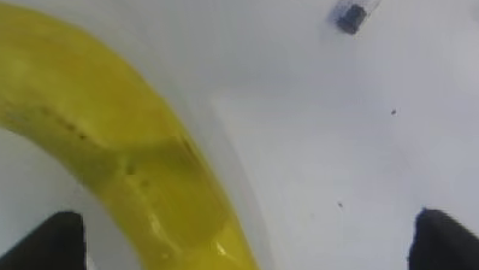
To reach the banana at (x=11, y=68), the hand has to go left.
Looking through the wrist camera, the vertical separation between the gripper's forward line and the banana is 24 millimetres up.
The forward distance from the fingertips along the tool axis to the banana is 47 millimetres.
